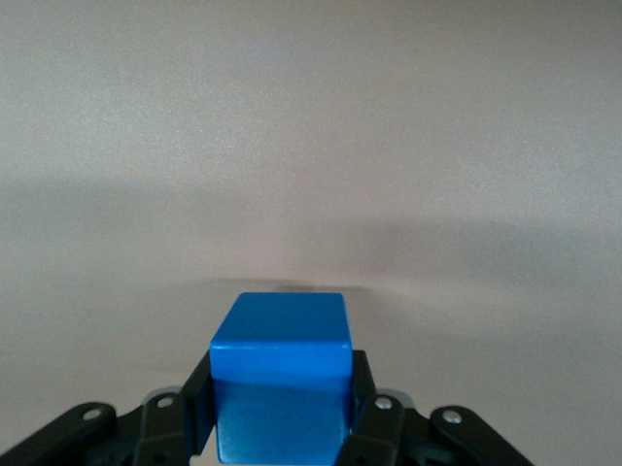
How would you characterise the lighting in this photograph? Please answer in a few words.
Dim and diffuse, with soft shadows.
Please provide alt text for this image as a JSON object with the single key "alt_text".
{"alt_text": "A blue block held between two black gripper fingers in front of a plain grey surface."}
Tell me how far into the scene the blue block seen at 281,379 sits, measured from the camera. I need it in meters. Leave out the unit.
0.129
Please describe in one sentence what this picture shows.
The picture shows a black two-fingered gripper holding a blue block against a plain, pale grey background.
